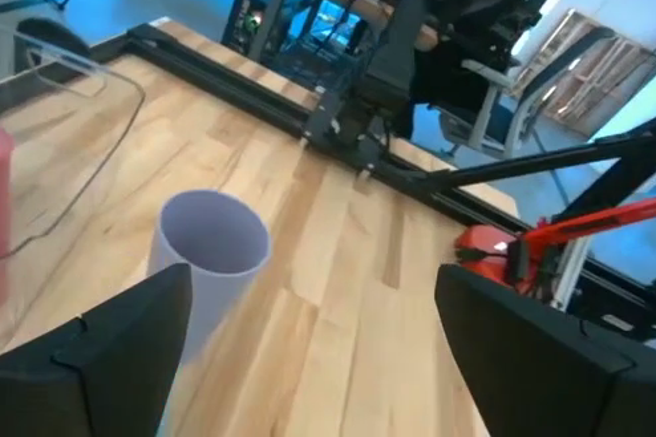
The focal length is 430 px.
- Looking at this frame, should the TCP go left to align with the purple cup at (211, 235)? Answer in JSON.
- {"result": true}
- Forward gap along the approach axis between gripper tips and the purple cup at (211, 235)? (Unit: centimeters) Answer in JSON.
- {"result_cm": 19.9}
